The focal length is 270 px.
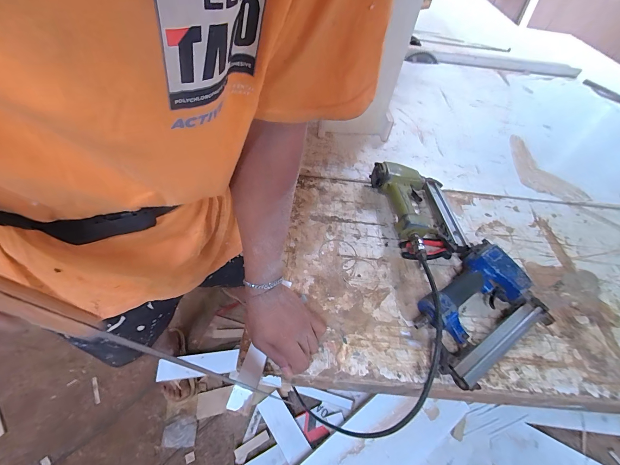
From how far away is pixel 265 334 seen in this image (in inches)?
14.34

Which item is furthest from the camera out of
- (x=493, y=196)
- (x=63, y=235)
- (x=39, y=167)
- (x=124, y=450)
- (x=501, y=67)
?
(x=501, y=67)

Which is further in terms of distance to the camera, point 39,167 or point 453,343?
point 453,343

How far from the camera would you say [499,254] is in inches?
18.80

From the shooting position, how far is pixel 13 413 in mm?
942

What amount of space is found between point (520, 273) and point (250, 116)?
0.508 metres

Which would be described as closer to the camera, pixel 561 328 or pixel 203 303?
pixel 561 328

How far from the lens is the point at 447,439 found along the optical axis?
0.953m

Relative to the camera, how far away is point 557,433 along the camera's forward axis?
102.1 cm

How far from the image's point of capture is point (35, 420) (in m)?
0.938

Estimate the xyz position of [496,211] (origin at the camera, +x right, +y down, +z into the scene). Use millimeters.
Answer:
(438, -48, 629)

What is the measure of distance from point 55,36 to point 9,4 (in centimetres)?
1.3

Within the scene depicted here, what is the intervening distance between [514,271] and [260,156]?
468 mm

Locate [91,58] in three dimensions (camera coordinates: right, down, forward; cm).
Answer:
(-9.4, -7.5, 11.5)

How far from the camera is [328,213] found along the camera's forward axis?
1.943 feet

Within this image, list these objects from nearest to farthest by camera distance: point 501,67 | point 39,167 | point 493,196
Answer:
1. point 39,167
2. point 493,196
3. point 501,67

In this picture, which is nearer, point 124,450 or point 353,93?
point 353,93

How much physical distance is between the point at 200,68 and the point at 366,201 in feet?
1.700

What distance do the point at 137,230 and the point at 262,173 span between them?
0.163 metres

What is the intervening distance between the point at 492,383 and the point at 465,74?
1.172 metres

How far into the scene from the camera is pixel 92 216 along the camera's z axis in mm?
271

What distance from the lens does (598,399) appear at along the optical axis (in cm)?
40.6

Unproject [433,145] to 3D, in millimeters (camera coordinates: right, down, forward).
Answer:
(354, -249, 766)
